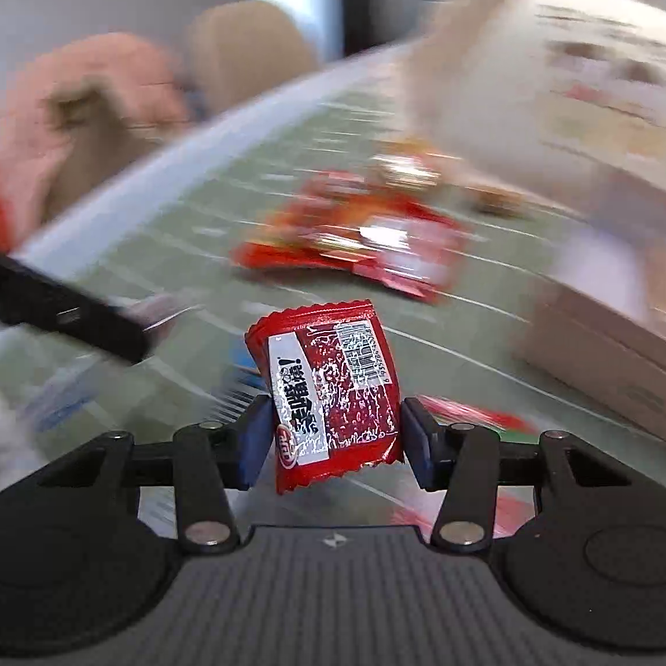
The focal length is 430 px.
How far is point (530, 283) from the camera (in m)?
0.31
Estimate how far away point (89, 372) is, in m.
0.26
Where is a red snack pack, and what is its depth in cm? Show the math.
Pixel: (325, 364)
Opposite edges: (309, 306), (344, 472)
Size in pixels = sqrt((344 - 309)**2 + (472 - 306)**2) = 170 px
Physical size ~ 5.2 cm
Distance = focal length * physical size / size in pixels = 430 * 5.2 / 170 = 13.2 cm
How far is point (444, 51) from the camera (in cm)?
62.7
